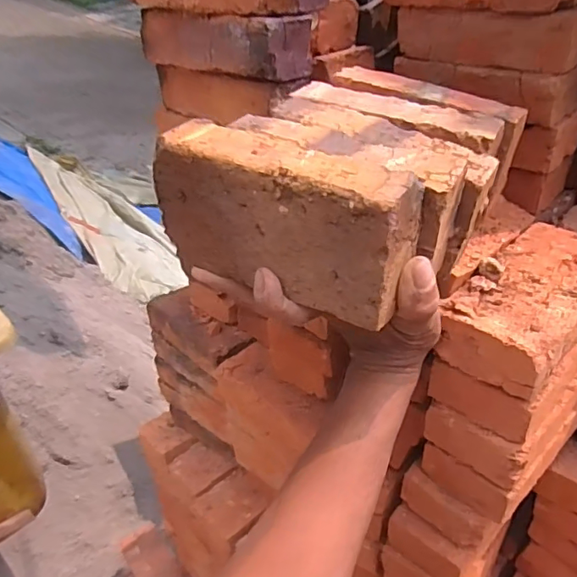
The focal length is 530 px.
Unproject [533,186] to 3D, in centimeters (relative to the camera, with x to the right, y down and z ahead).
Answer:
(21.4, -8.8, 45.8)

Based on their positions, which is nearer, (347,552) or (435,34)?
(347,552)

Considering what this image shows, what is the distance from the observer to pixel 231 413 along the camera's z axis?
24.94 inches

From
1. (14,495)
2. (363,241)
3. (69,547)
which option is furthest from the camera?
(69,547)

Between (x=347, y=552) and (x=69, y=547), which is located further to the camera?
(x=69, y=547)

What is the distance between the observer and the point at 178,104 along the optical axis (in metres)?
0.49

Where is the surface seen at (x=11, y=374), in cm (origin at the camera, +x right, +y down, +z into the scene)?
(-73.1, 23.0, 140.9)

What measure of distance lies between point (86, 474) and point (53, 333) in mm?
442

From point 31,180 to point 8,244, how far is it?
2.285 ft

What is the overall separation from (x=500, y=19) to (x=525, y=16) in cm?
1.9

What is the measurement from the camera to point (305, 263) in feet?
0.97

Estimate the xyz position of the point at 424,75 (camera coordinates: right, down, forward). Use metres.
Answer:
(0.121, -0.187, 0.474)

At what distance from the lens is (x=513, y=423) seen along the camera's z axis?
1.176 ft

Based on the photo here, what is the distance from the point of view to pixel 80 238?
2436mm

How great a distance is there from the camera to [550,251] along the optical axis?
40.6 cm

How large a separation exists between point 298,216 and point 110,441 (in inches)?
55.06

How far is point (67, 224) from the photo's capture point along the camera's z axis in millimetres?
2461

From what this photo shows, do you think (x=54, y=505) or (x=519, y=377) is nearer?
(x=519, y=377)

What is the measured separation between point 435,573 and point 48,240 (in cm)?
218.9

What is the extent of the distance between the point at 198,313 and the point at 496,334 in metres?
0.43

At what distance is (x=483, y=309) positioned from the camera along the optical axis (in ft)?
1.16

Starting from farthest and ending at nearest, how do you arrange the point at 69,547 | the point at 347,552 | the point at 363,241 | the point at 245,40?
the point at 69,547 > the point at 245,40 > the point at 347,552 > the point at 363,241

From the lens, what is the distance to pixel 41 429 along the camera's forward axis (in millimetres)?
1383
